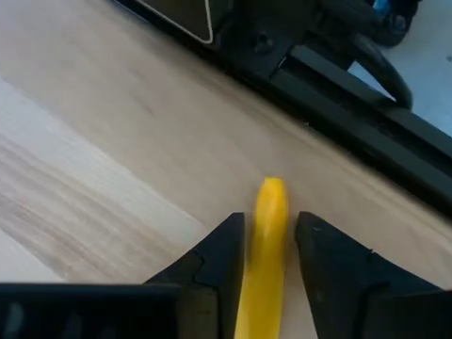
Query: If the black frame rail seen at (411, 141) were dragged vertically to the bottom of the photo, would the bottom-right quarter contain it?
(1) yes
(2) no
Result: (1)
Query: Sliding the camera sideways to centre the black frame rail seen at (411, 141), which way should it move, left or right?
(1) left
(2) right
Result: (2)
